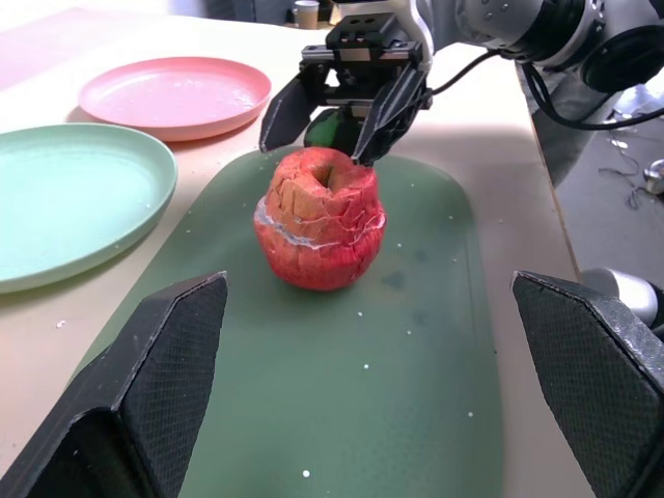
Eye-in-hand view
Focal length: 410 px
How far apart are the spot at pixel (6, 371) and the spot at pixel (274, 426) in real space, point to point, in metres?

0.144

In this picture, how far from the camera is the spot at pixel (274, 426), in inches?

7.3

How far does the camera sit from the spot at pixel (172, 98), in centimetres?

44.4

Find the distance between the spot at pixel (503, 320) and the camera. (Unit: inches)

9.1

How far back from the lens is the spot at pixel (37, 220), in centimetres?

29.7

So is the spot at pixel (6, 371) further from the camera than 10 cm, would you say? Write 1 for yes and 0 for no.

1

